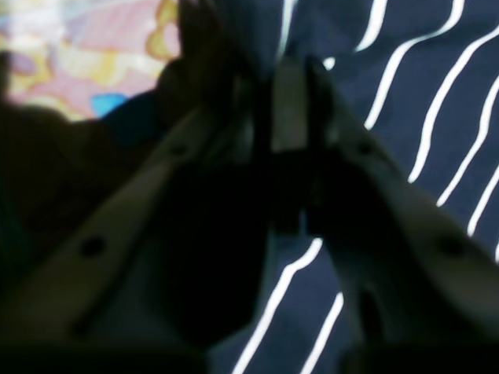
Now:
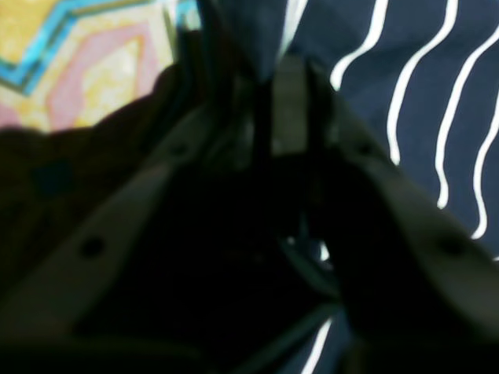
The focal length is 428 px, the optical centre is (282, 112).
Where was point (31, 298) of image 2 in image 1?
on the gripper
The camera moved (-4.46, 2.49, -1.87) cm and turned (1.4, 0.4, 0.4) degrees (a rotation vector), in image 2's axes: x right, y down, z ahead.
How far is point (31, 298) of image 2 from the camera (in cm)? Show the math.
In image 1: it moves with the camera, so can't triangulate
Depth: about 5.8 cm
